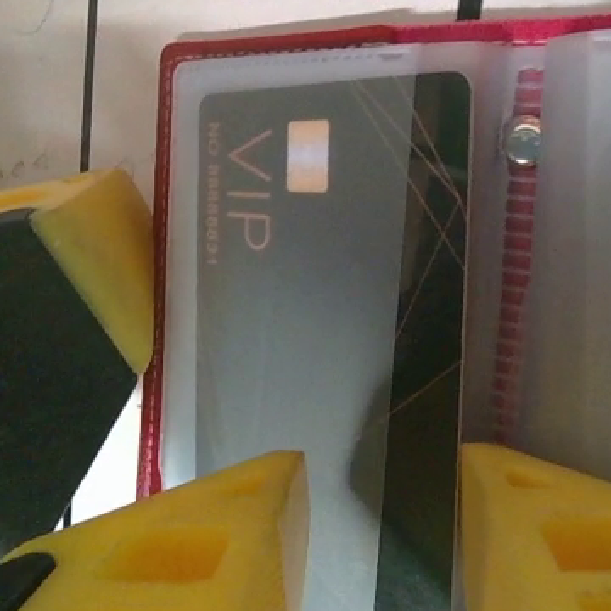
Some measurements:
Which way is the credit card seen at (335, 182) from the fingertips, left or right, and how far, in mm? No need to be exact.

Left by 7 millimeters

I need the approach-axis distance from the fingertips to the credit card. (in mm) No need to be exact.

27 millimeters

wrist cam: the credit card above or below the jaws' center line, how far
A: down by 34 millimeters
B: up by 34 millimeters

B

